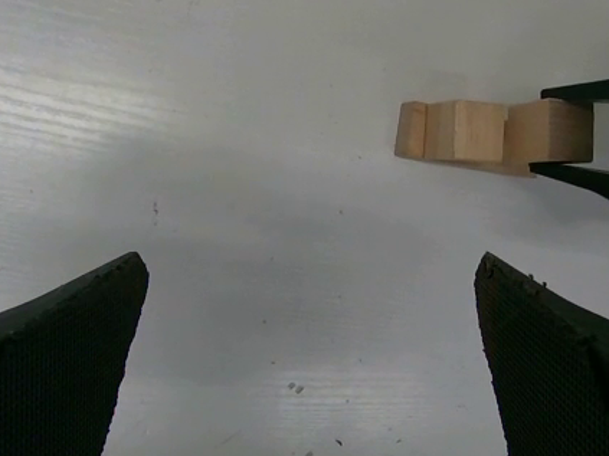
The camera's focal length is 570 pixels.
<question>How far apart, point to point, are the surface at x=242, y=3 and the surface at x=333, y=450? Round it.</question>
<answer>10 in.</answer>
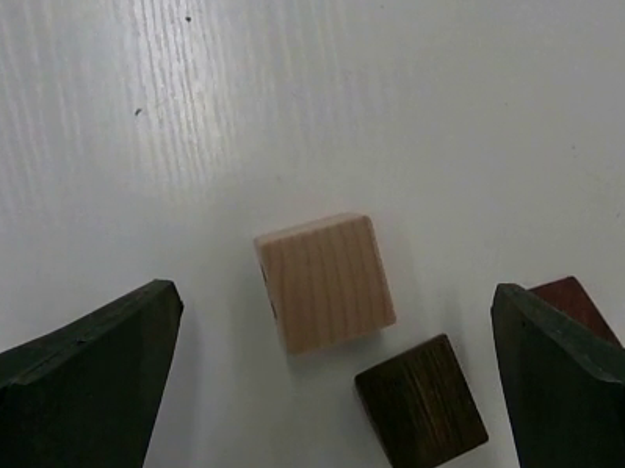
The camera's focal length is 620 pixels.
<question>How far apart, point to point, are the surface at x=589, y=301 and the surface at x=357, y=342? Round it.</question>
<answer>3 in.</answer>
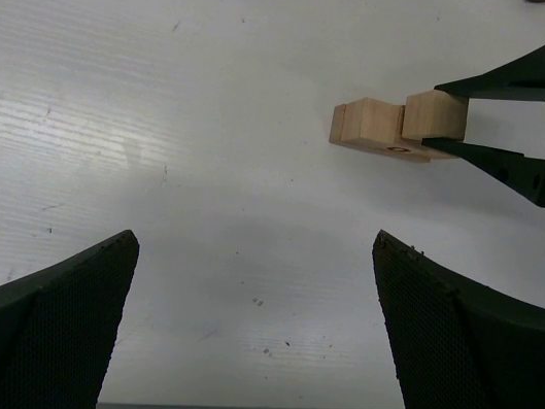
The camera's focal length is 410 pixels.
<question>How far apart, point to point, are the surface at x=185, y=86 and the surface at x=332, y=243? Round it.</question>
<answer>7 in.</answer>
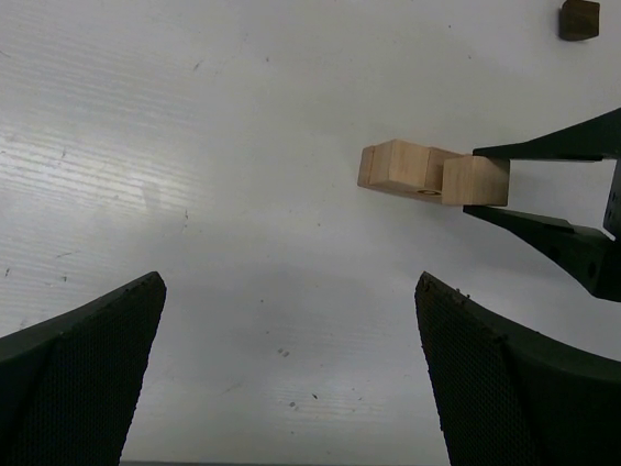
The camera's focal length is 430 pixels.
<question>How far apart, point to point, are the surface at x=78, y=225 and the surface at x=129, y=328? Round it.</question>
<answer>7 in.</answer>
